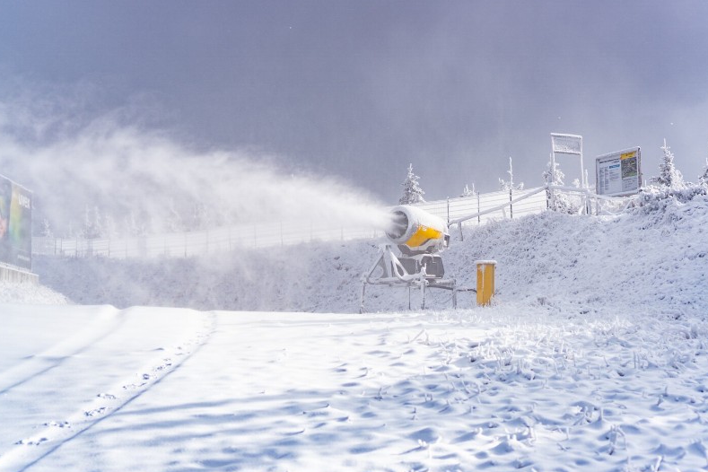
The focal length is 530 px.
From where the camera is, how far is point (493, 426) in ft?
19.8

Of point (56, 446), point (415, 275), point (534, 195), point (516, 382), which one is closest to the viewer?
point (56, 446)

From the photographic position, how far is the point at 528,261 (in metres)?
24.5

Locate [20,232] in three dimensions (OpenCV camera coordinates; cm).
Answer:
(-2029, -19, 3256)

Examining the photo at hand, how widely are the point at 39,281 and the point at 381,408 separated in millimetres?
37041

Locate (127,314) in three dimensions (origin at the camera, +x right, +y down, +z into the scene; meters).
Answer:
(-6.14, 2.13, 14.54)

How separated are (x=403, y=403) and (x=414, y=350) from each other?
282 centimetres

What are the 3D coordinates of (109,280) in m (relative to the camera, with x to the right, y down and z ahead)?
(-17.03, 3.10, 37.37)

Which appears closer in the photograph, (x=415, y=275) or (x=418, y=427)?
(x=418, y=427)

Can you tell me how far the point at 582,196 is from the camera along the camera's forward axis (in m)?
27.8

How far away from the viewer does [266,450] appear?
5.35 meters

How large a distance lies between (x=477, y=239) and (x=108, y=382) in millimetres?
23823

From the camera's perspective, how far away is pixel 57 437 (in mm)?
5637

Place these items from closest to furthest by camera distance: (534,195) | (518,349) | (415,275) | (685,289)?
1. (518,349)
2. (685,289)
3. (415,275)
4. (534,195)

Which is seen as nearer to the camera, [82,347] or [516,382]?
[516,382]

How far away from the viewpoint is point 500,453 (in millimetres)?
5325

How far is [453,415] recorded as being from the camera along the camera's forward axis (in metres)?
6.40

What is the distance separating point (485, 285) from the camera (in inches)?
777

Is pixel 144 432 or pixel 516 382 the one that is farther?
pixel 516 382

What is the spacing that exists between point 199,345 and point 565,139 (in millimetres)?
26693

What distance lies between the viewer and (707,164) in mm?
48298

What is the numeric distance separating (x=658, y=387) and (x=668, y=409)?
872 mm

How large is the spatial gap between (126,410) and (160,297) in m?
29.6
